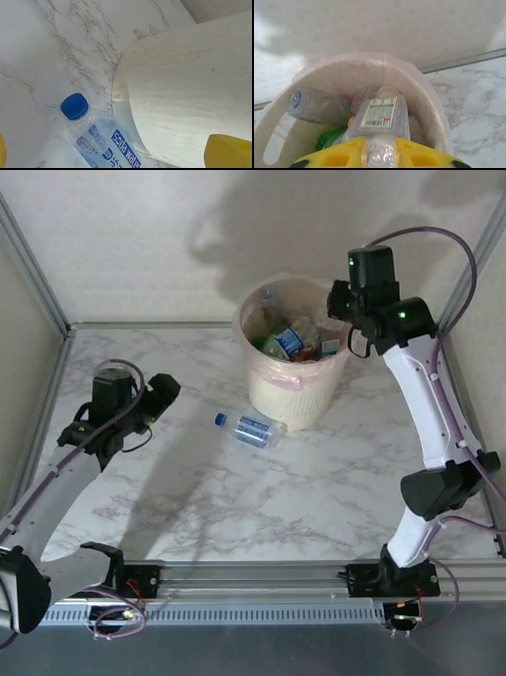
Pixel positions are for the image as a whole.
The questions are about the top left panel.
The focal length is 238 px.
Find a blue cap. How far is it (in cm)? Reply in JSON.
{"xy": [74, 106], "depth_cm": 28.5}
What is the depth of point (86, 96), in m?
0.347
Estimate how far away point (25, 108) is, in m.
0.280
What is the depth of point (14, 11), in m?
0.277
